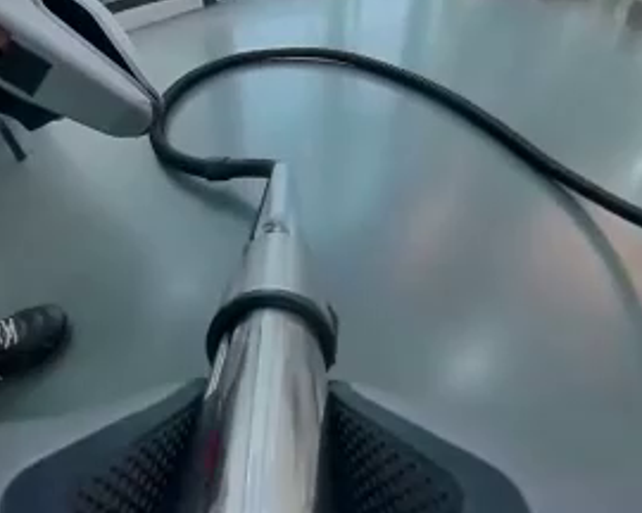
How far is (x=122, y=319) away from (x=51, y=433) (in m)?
0.208

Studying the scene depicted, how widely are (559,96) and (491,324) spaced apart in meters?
0.881

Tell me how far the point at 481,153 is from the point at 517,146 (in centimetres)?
8.7

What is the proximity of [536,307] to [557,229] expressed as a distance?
202 mm

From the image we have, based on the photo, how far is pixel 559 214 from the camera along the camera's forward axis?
2.269 feet

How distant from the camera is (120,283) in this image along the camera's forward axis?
22.32 inches

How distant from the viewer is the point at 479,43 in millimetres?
1165

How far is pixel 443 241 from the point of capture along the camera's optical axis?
644 mm

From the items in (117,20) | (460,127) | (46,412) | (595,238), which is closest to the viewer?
(46,412)

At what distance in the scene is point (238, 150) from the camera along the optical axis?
764 mm

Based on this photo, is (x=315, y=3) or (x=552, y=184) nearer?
(x=552, y=184)

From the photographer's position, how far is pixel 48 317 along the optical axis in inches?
19.11

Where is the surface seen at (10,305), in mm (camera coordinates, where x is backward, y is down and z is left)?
(-520, 106, 558)

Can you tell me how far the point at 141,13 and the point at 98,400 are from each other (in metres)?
1.492

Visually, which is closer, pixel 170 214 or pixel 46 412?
pixel 46 412

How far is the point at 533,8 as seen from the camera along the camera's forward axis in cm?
154.9

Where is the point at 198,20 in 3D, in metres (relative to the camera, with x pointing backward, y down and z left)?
(-1.236, -0.972, 0.489)

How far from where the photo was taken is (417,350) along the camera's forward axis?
53.0 cm

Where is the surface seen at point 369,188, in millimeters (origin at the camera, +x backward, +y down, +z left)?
(-709, -133, -98)

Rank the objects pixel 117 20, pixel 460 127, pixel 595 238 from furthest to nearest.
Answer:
pixel 117 20 > pixel 460 127 > pixel 595 238

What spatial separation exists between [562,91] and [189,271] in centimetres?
122.2

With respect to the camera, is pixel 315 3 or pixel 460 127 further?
pixel 315 3

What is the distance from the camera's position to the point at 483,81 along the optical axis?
3.246 ft
